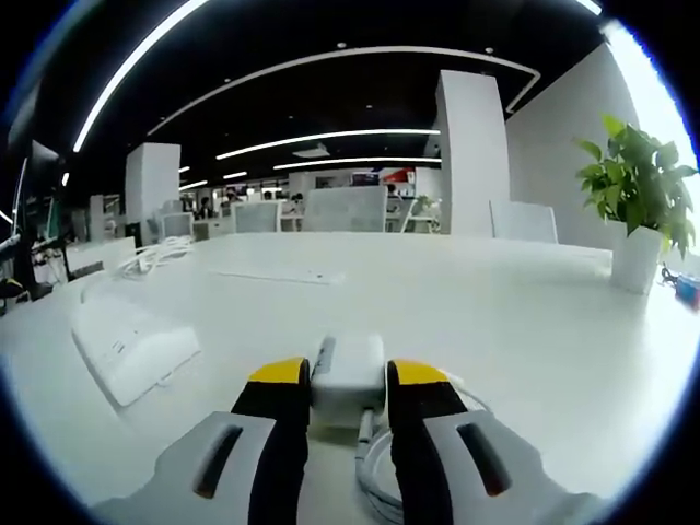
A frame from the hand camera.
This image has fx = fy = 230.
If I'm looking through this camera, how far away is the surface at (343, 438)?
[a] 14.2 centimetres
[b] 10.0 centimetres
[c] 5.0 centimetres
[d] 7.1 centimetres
[b] 10.0 centimetres
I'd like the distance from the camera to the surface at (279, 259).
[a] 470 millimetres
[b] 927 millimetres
[a] 470 millimetres
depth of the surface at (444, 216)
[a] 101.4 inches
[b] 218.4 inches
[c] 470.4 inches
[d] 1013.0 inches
[a] 101.4 inches
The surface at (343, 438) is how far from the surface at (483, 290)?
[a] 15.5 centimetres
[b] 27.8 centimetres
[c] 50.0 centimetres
[b] 27.8 centimetres
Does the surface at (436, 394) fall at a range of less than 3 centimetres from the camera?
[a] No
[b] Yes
[a] No
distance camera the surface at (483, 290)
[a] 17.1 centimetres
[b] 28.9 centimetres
[b] 28.9 centimetres
